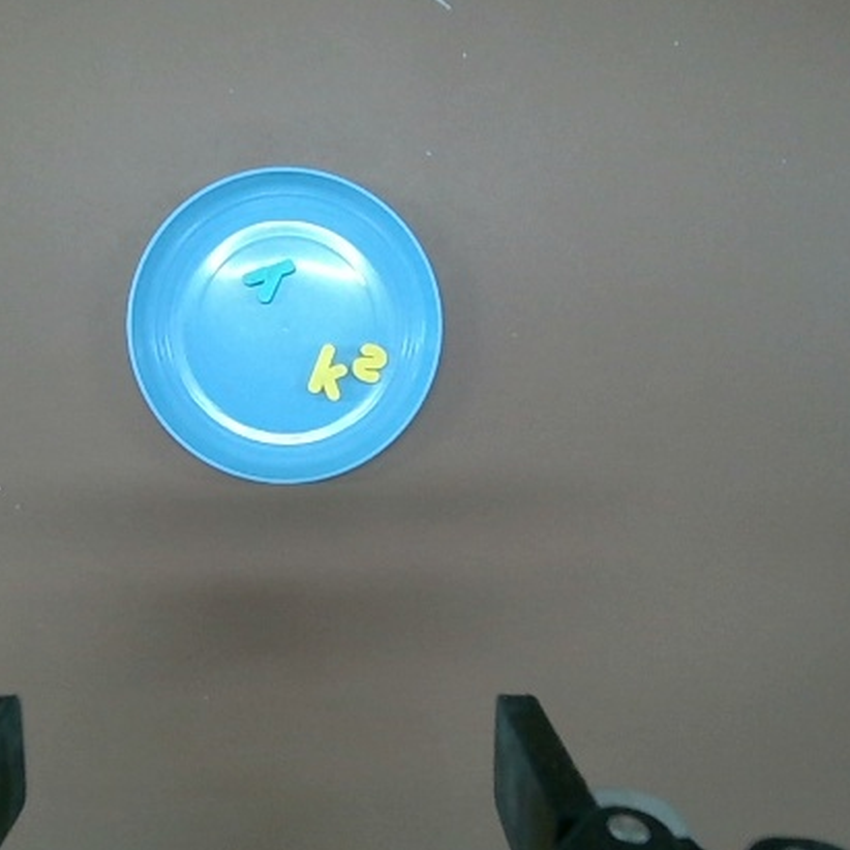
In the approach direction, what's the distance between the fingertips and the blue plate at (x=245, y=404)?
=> 366 millimetres in the pointing direction.
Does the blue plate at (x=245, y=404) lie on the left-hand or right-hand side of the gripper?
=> Hmm, left.
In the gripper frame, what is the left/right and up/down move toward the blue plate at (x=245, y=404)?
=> It's 35 millimetres left and 34 millimetres up in the gripper's frame.
